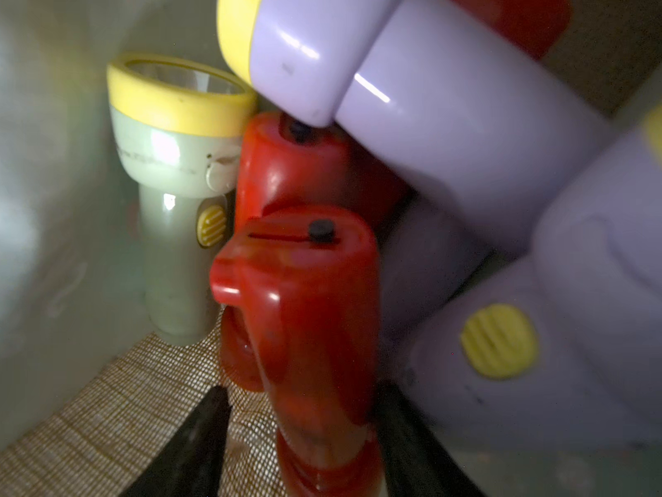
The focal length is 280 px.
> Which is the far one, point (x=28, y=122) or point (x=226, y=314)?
Point (x=226, y=314)
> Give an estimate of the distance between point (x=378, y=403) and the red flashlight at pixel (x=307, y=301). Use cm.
4.9 centimetres
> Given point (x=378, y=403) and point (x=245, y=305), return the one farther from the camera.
Point (x=378, y=403)
